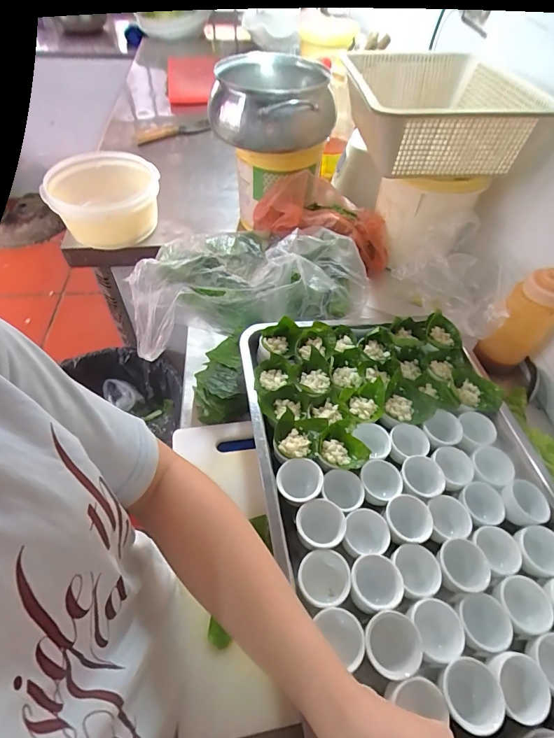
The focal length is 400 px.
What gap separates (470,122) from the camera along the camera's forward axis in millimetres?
509

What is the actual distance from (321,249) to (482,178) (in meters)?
0.28

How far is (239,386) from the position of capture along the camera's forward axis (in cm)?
54.7

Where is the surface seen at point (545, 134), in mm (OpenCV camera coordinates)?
(373, -325, 550)

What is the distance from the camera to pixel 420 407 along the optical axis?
0.53 metres

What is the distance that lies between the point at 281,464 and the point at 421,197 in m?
0.50

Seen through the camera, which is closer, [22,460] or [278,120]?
[22,460]

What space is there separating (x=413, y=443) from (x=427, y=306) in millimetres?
280

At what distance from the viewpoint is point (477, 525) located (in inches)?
17.69

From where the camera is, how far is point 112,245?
829 mm

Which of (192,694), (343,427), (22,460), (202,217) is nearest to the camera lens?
(22,460)

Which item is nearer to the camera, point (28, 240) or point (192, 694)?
point (192, 694)

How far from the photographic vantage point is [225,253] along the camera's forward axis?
0.69 meters

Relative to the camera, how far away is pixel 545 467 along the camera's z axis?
1.591 ft

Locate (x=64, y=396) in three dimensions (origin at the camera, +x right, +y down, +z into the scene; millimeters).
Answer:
(-140, 18, 261)

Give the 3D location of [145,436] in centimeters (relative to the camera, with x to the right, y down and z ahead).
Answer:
(-10.4, 5.3, 31.3)

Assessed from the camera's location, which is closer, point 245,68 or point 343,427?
point 343,427

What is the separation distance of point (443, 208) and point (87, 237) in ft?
2.24

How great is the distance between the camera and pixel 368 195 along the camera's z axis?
2.883 feet

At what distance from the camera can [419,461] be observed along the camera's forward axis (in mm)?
484

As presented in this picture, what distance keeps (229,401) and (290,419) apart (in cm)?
8.8

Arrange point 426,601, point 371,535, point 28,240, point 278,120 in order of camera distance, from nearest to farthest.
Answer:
point 426,601
point 371,535
point 278,120
point 28,240

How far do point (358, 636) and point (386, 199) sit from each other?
662 mm
